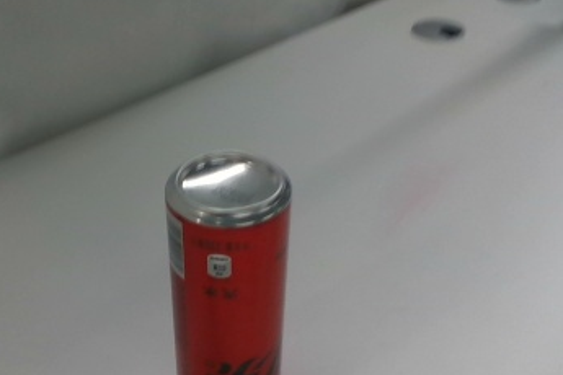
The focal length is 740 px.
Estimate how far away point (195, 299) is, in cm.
32.1
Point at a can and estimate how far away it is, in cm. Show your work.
Location: (227, 289)
Endpoints: (172, 291), (284, 291)
Apparent span = 284 - 172 = 112 px
Physical span ≈ 5.0 cm
Distance = focal length · physical span / apparent span = 740 · 5.0 / 112 = 33.0 cm
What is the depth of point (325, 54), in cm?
68.1
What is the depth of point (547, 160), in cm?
54.3
